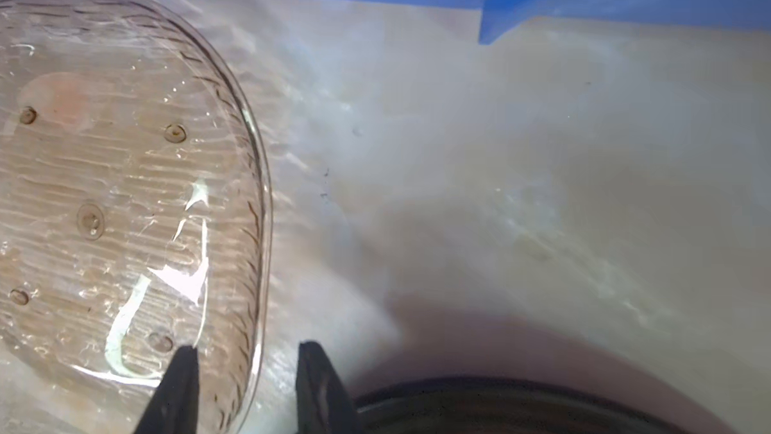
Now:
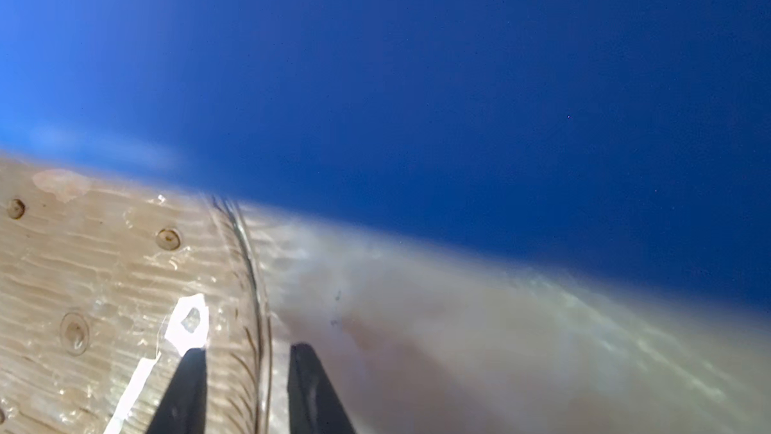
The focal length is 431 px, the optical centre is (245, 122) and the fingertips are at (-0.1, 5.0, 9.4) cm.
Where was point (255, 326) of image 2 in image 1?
[258, 200]
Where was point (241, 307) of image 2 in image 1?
[243, 187]
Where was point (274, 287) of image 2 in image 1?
[273, 168]
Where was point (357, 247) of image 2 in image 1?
[344, 127]
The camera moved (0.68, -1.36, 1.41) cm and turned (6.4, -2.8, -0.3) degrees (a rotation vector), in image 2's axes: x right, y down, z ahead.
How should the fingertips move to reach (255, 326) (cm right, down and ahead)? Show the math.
Match in image 1: (258, 200)
Lens distortion: small, but non-square pixels can throw off triangulation
Estimated depth ≈ 11.7 cm
Right of the camera ≈ 0.3 cm
Down from the camera ≈ 5.2 cm
From the fingertips = (right, down, depth) - fingertips = (0.3, 5.2, 11.7) - (-0.1, 5.0, 9.4) = (0.4, 0.2, 2.3) cm
Would the fingertips close on that exact spot? no
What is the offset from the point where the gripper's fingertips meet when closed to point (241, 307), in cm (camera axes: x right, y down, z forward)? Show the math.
Match in image 1: (243, 187)
Lens distortion: small, but non-square pixels can throw off triangulation
Estimated depth ≈ 11.9 cm
Right of the camera ≈ -0.1 cm
Down from the camera ≈ 4.8 cm
From the fingertips = (right, down, depth) - fingertips = (-0.1, 4.8, 11.9) - (-0.1, 5.0, 9.4) = (0.0, -0.2, 2.5) cm
Would the fingertips close on that exact spot? no
